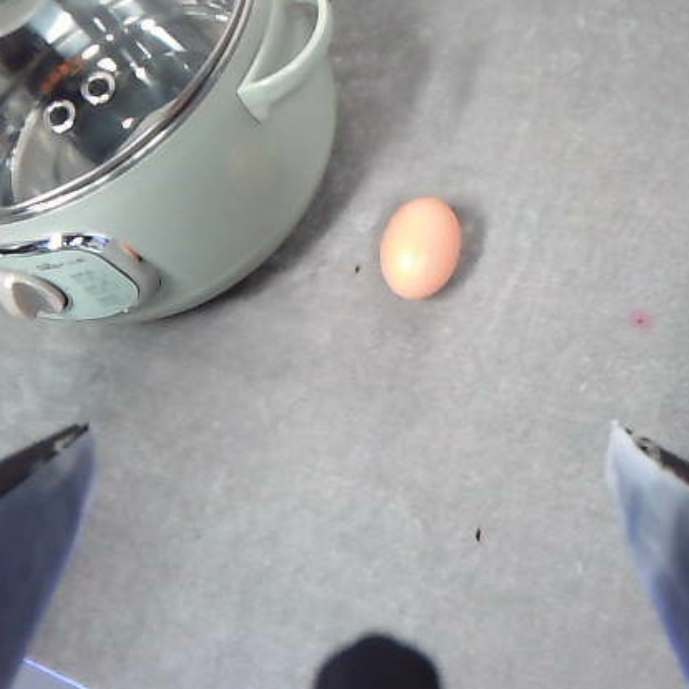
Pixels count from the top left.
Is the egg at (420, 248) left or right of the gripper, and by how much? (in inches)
I'd say 1.1 inches to the right.
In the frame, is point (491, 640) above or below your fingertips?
Point (491, 640) appears below the fingertips in the frame.
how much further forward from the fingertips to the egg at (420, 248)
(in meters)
Still 0.267 meters.
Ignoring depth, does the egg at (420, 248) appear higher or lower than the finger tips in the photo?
The egg at (420, 248) is higher in the photo.
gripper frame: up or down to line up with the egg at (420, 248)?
The gripper should go down.
